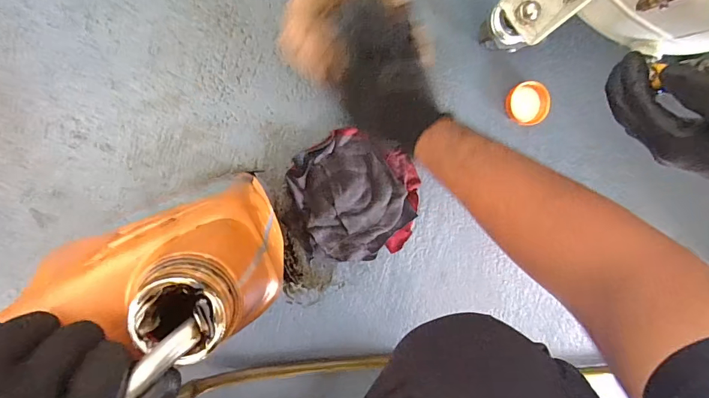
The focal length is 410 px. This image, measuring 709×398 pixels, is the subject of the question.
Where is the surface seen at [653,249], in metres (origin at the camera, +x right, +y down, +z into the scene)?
(0.205, 0.035, 0.279)

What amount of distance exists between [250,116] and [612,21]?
1.292 ft

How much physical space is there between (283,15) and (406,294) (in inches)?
14.66

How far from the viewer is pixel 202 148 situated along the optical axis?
0.467 m

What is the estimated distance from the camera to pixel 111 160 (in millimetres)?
453

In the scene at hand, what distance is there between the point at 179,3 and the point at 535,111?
0.445 metres

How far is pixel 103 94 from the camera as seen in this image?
44.8cm

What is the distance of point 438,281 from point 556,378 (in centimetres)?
30.6

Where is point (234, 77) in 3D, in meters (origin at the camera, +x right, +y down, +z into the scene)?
(-0.137, -0.139, 0.464)

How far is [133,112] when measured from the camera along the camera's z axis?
454mm

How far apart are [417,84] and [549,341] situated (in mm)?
402

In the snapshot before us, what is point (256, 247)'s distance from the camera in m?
0.275

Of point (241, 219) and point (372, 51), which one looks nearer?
point (241, 219)

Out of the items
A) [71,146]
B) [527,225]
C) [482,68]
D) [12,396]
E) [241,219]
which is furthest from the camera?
[482,68]

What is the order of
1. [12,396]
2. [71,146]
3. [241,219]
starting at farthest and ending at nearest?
[71,146] > [241,219] > [12,396]

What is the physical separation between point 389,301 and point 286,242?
15.6 cm

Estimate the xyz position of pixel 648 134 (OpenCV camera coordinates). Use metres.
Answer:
(0.274, -0.060, 0.379)

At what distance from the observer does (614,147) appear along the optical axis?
0.556 metres

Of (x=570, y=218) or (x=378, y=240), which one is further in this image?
(x=378, y=240)

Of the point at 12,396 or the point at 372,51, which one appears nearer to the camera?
the point at 12,396

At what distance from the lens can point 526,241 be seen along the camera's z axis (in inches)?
12.86

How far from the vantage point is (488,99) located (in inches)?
20.54

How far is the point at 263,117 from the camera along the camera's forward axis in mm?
474
